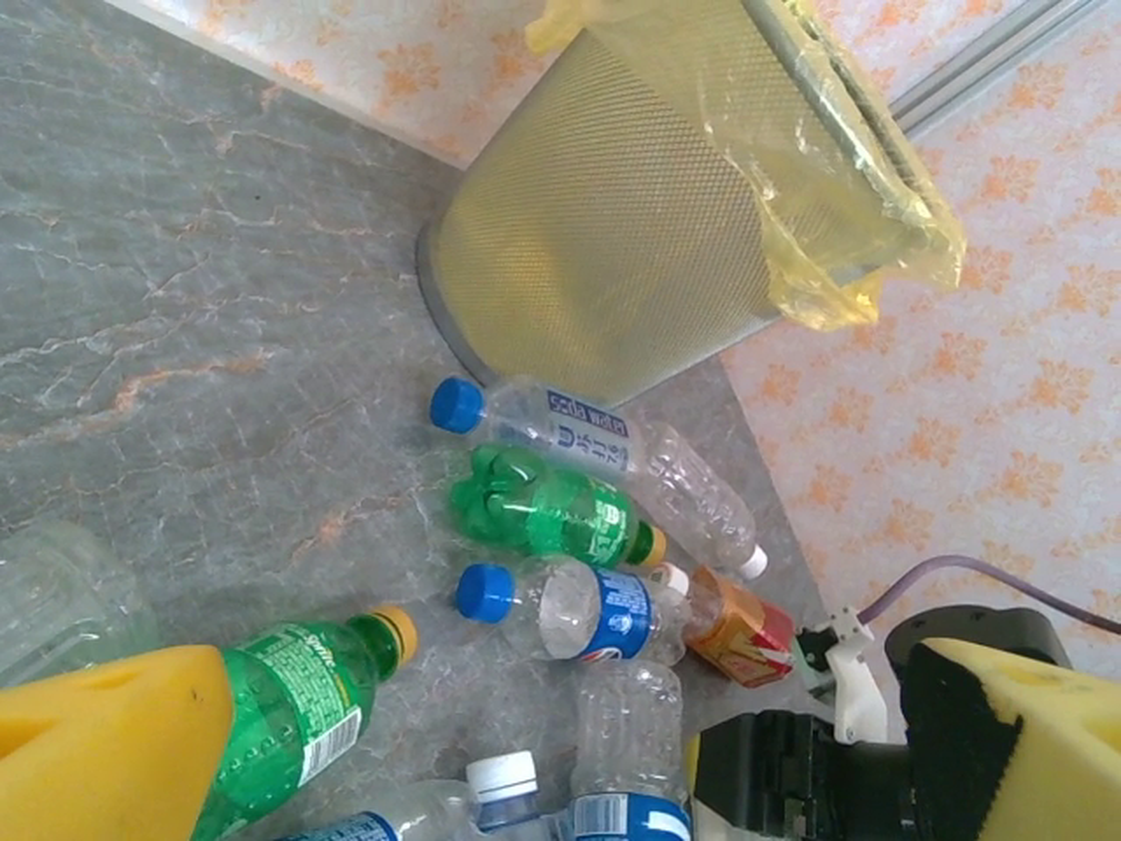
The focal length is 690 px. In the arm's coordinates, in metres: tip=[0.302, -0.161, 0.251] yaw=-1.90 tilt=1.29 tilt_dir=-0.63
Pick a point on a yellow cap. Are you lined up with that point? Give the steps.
Yellow cap: at (394, 617)
Going straight down, the gripper lands: below the picture
Error right in the picture ≈ 0.094 m
Error up in the picture ≈ 0.107 m
Picture right, in the arm's axes = (cos(yaw), sin(yaw)) = (cos(-1.90), sin(-1.90)) = (-0.323, -0.946)
Picture up, in the arm's axes = (-sin(yaw), cos(yaw)) = (0.946, -0.323)
Move = error right * picture right + error up * picture up = 0.094 * (-0.323, -0.946) + 0.107 * (0.946, -0.323) = (0.071, -0.123) m
Target = tip + move = (0.302, -0.161) + (0.071, -0.123) = (0.373, -0.284) m
Distance to move = sqrt(0.071^2 + (-0.123)^2) = 0.142 m
Lined up (within 0.02 m)? 0.142 >= 0.02, so no
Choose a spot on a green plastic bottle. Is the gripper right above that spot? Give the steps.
Green plastic bottle: at (305, 678)
Going straight down, the gripper lands: below the picture
Error right in the picture ≈ 0.044 m
Error up in the picture ≈ 0.057 m
Picture right, in the arm's axes = (cos(yaw), sin(yaw)) = (cos(-1.90), sin(-1.90)) = (-0.323, -0.946)
Picture up, in the arm's axes = (-sin(yaw), cos(yaw)) = (0.946, -0.323)
Move = error right * picture right + error up * picture up = 0.044 * (-0.323, -0.946) + 0.057 * (0.946, -0.323) = (0.040, -0.060) m
Target = tip + move = (0.302, -0.161) + (0.040, -0.060) = (0.342, -0.221) m
Distance to move = sqrt(0.040^2 + (-0.060)^2) = 0.072 m
Lined up (within 0.02 m)? 0.072 >= 0.02, so no
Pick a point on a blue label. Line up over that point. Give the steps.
Blue label: at (620, 635)
Going straight down, the gripper lands: below the picture
Error right in the picture ≈ 0.230 m
Error up in the picture ≈ 0.132 m
Picture right, in the arm's axes = (cos(yaw), sin(yaw)) = (cos(-1.90), sin(-1.90)) = (-0.323, -0.946)
Picture up, in the arm's axes = (-sin(yaw), cos(yaw)) = (0.946, -0.323)
Move = error right * picture right + error up * picture up = 0.230 * (-0.323, -0.946) + 0.132 * (0.946, -0.323) = (0.051, -0.260) m
Target = tip + move = (0.302, -0.161) + (0.051, -0.260) = (0.353, -0.421) m
Distance to move = sqrt(0.051^2 + (-0.260)^2) = 0.265 m
Lined up already (within 0.02 m)? 0.265 >= 0.02, so no
